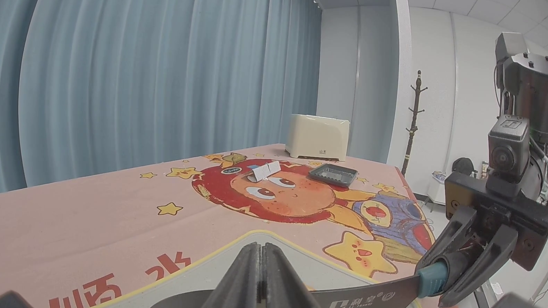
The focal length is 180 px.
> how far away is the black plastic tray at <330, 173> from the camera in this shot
Approximately 0.474m.
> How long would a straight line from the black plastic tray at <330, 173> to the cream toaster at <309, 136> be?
About 0.197m, straight-line.
